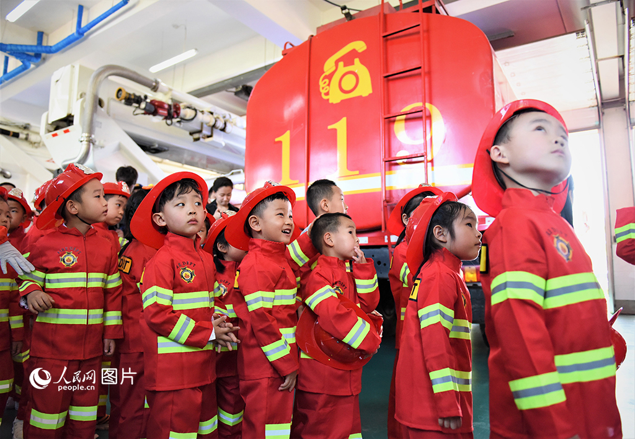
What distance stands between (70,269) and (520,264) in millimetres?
2180

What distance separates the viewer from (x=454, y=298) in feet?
5.03

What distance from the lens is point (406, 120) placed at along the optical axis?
309 centimetres

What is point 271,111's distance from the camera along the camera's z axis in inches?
152

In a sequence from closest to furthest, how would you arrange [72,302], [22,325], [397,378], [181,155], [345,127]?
[397,378] → [72,302] → [22,325] → [345,127] → [181,155]

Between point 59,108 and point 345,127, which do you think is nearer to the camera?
point 345,127

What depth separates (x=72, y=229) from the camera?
2.26 m

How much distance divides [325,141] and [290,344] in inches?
78.3

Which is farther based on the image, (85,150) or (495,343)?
(85,150)

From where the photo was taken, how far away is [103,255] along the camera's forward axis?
2.32 meters

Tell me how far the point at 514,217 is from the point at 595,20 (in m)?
5.03

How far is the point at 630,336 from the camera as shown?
471 centimetres

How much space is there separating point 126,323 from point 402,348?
1683 millimetres

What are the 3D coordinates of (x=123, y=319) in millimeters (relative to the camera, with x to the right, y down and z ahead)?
(-1161, 596, 2416)

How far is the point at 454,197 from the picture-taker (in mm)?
1795

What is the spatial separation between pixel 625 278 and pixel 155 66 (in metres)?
9.16

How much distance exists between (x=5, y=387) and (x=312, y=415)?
1858 mm

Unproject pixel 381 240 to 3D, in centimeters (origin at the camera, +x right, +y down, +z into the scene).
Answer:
(49, 16, 310)

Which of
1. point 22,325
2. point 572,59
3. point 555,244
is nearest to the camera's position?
point 555,244

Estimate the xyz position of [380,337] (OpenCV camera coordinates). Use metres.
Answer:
(0.30, 0.57, 1.94)

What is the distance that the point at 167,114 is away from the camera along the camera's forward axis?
244 inches

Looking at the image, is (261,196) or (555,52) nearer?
(261,196)

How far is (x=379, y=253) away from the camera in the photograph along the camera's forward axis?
3.05 metres
